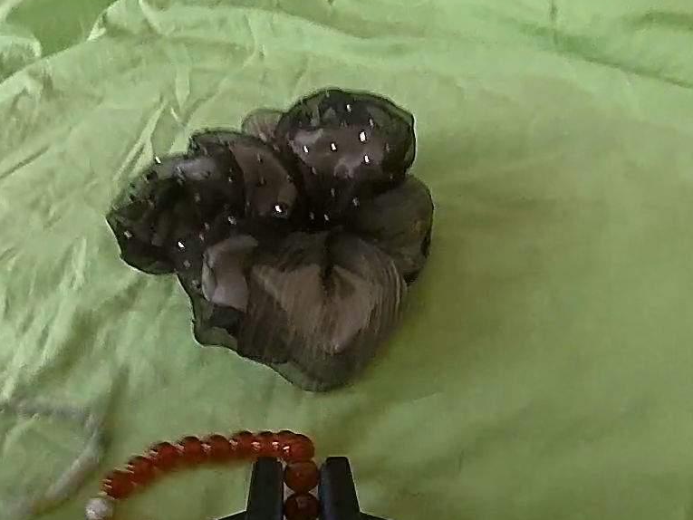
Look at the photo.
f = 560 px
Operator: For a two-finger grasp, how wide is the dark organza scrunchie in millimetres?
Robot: 83 mm
